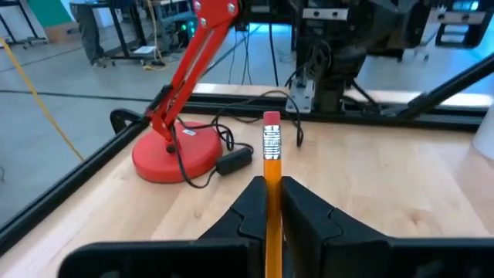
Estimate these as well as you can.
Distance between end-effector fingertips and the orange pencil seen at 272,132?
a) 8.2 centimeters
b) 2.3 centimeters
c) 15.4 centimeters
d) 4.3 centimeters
b
